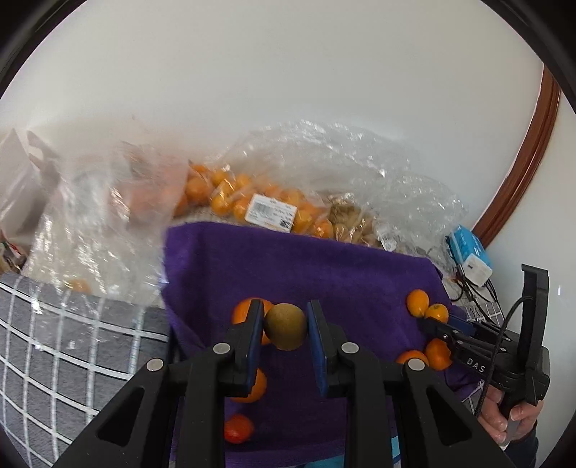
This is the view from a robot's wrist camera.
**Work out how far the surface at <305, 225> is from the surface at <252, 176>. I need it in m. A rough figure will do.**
0.09 metres

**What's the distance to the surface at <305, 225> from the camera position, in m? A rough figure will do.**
0.28 metres

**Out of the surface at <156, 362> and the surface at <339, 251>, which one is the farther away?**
The surface at <339, 251>

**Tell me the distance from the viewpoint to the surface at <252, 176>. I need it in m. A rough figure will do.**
0.27 metres

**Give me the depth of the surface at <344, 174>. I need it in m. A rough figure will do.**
0.31 metres

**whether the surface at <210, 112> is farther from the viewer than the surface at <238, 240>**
Yep

